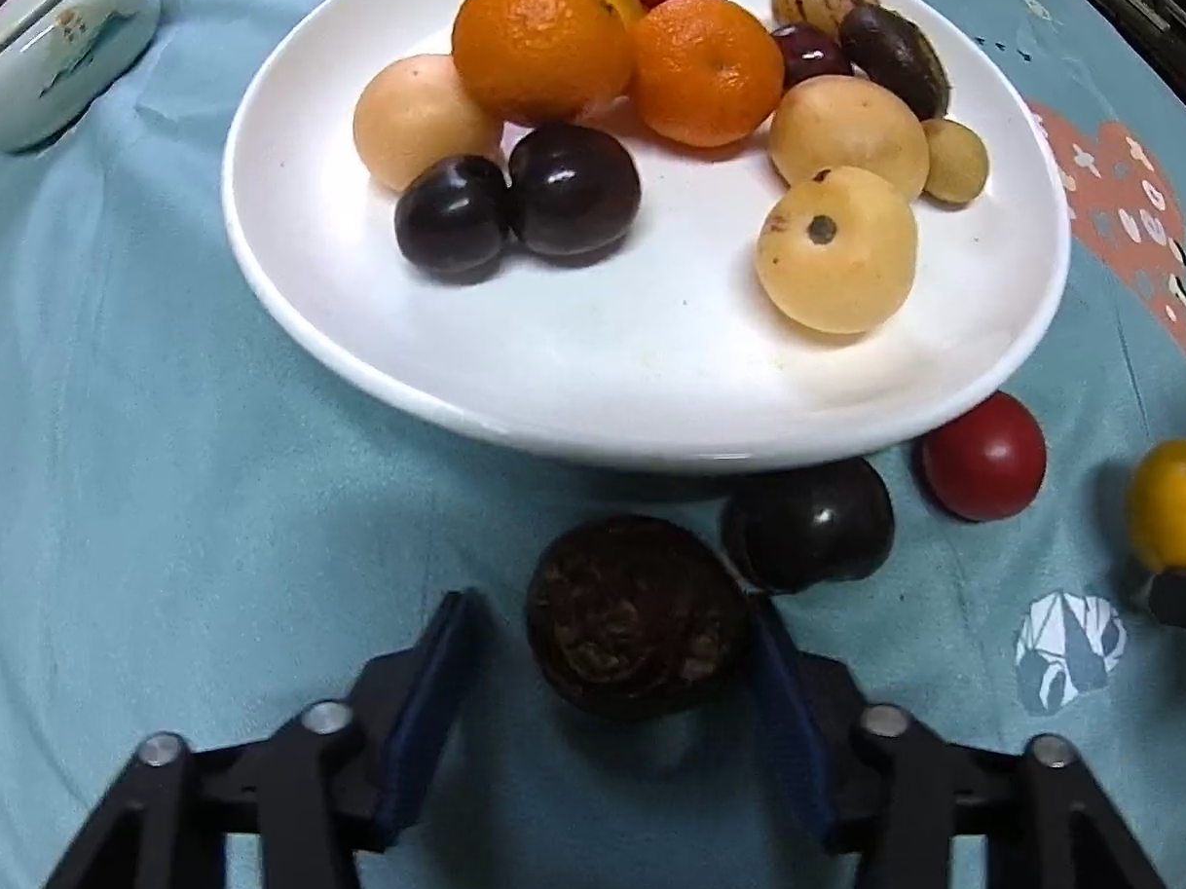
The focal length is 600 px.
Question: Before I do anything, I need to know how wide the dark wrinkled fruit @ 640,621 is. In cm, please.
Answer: 4.0 centimeters

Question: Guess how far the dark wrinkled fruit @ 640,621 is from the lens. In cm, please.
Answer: 10.2 centimeters

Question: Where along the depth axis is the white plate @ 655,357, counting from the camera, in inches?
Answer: 5.3 inches

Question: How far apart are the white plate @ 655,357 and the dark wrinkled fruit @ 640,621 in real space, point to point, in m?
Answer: 0.060 meters

